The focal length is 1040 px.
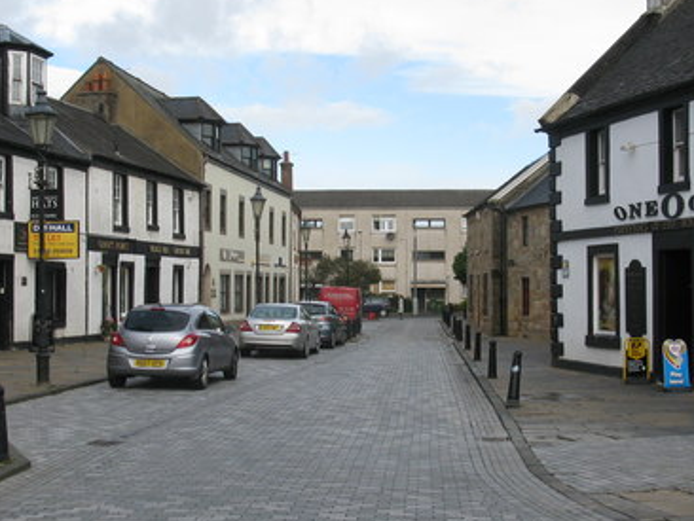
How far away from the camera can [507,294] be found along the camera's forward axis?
46194 millimetres

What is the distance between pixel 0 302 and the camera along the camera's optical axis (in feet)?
96.0

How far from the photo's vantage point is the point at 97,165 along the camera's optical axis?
3561 cm

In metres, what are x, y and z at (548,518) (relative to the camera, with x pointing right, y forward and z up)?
(1.71, 8.70, -2.18)

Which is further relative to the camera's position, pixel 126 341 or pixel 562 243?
pixel 562 243

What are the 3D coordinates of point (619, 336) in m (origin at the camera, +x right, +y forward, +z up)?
(5.98, 22.74, -1.67)

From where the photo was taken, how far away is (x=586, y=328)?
79.5ft

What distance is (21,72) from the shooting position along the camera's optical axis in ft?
106

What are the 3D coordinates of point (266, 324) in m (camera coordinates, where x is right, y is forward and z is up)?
(-2.36, 30.30, -1.89)

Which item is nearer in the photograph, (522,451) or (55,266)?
(522,451)

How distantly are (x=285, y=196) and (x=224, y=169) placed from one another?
13.7 metres

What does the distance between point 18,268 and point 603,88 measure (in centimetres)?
1707

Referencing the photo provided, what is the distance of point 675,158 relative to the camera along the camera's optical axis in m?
20.8

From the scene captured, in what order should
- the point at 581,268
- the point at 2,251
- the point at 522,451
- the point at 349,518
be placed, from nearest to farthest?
the point at 349,518
the point at 522,451
the point at 581,268
the point at 2,251

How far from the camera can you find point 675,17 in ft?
83.7

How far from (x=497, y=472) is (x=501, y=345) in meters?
27.5

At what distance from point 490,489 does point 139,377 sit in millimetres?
12947

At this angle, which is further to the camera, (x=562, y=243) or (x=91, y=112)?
(x=91, y=112)

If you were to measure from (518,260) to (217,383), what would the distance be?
81.5ft

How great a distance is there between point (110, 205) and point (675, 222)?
22.0 m

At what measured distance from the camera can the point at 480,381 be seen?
22.1 m

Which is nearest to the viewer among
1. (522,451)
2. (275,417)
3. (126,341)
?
(522,451)

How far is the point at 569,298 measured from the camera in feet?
82.3
